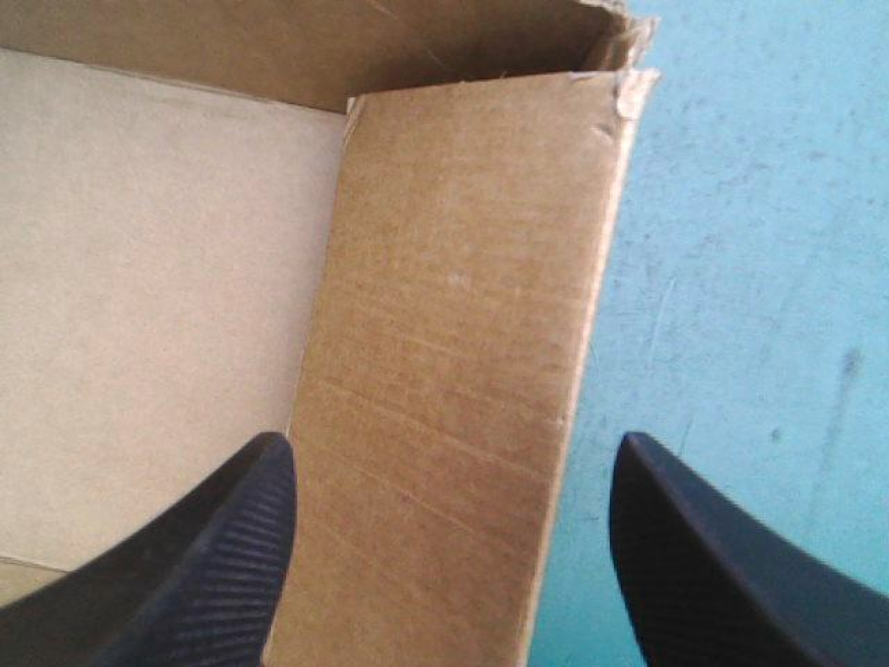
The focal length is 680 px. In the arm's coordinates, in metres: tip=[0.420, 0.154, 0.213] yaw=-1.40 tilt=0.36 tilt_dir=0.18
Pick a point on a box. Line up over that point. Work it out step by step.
Box: at (168, 207)
Going straight down, the gripper lands at: (448, 439)
Offset right in the picture ≈ -0.100 m
Offset up in the picture ≈ 0.063 m
Picture right, in the arm's axes = (cos(yaw), sin(yaw)) = (cos(-1.40), sin(-1.40)) = (0.170, -0.985)
Picture up, in the arm's axes = (-sin(yaw), cos(yaw)) = (0.985, 0.170)
Move = offset right × picture right + offset up × picture up = -0.100 × (0.170, -0.985) + 0.063 × (0.985, 0.170) = (0.045, 0.109) m
New position = tip + move = (0.420, 0.154) + (0.045, 0.109) = (0.465, 0.263) m
Length of the move = √(0.045² + 0.109²) = 0.118 m
Already lined up (within 0.02 m)? 0.118 ≥ 0.02, so no
